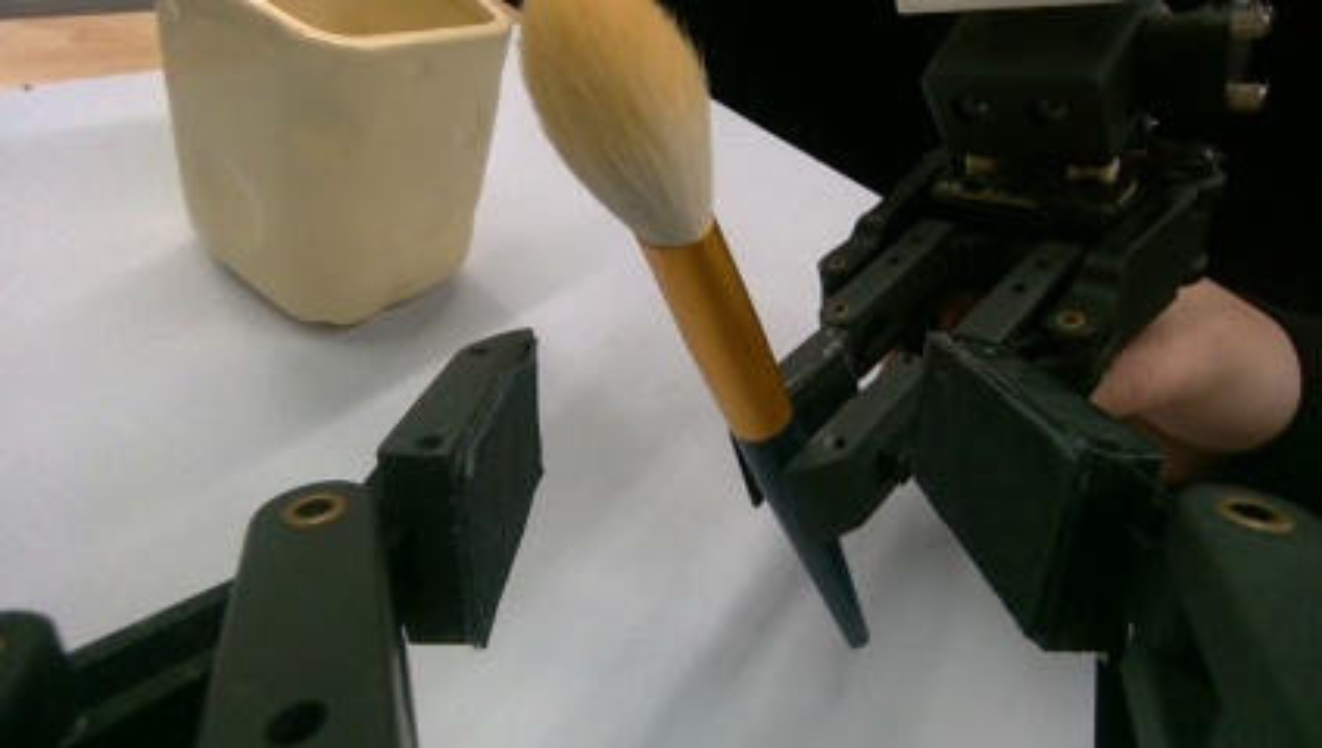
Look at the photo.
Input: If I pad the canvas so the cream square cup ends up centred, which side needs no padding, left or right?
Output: right
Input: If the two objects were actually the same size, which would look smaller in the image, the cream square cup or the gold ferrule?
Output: the cream square cup
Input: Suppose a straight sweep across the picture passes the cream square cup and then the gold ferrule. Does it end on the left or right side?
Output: right
